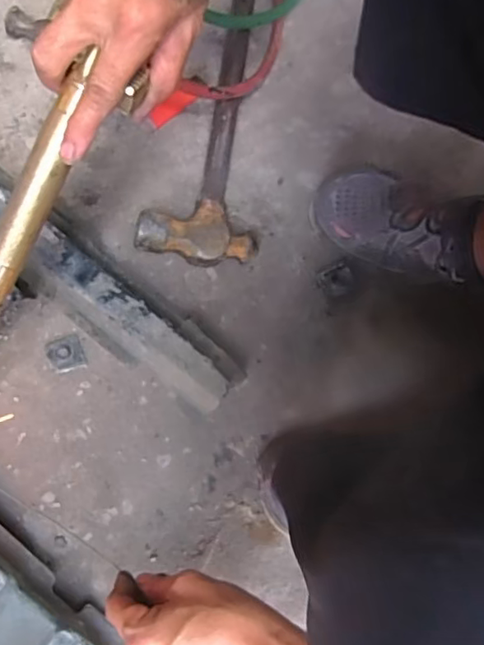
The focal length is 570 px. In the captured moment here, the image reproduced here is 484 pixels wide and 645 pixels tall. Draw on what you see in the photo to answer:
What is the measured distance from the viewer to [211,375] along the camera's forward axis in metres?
0.498

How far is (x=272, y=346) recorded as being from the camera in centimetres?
58.7

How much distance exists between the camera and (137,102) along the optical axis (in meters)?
0.357

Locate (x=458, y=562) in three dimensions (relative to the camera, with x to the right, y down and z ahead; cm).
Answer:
(4.0, 4.8, 12.1)

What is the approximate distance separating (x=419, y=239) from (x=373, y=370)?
12.6 cm

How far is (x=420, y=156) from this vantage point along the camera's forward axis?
0.692 metres

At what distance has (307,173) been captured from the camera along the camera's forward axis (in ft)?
2.191

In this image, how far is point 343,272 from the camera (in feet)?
2.065

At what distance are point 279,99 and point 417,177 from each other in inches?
6.76

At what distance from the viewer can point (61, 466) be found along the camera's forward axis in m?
0.511

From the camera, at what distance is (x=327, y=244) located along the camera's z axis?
0.638 meters

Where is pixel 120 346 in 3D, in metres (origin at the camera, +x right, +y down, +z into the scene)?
(-0.115, 0.024, 0.509)

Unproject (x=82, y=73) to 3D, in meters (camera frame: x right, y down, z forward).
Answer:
(-0.100, -0.149, 0.346)

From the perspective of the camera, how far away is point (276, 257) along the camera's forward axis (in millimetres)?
625
